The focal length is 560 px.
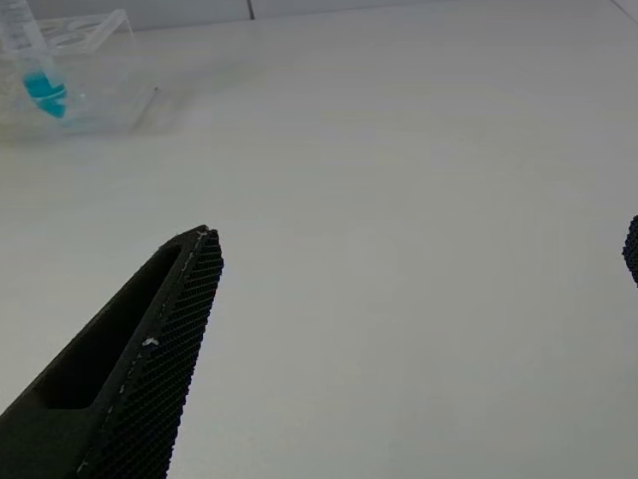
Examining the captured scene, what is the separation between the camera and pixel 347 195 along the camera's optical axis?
399 mm

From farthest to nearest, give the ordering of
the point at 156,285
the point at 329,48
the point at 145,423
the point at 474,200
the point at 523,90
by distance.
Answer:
the point at 329,48
the point at 523,90
the point at 474,200
the point at 156,285
the point at 145,423

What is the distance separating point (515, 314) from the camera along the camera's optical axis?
291 mm

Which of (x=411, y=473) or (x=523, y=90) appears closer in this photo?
(x=411, y=473)

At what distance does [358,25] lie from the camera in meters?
0.650

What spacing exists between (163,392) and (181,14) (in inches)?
28.29

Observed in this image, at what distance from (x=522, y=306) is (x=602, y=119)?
22.0 centimetres

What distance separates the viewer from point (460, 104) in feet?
1.567

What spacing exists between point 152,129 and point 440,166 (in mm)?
262

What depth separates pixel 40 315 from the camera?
34.6cm

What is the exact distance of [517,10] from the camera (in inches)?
24.73

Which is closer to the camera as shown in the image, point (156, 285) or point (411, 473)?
point (156, 285)

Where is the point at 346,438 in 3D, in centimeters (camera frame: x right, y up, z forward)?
(1.3, -9.2, 25.5)

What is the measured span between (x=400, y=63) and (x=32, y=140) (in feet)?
1.125

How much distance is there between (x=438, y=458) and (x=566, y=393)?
7.0cm

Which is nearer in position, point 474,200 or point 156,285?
point 156,285

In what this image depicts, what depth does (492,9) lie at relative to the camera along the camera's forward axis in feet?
2.094

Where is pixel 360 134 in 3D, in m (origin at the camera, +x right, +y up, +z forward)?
(0.036, 0.085, 0.460)

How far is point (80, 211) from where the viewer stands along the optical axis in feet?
1.395

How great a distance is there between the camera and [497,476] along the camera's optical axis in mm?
229

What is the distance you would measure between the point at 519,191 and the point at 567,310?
110 mm

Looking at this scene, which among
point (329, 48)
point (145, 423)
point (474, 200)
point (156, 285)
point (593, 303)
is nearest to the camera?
point (145, 423)

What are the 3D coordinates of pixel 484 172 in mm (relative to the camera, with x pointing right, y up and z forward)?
(120, 48, 394)
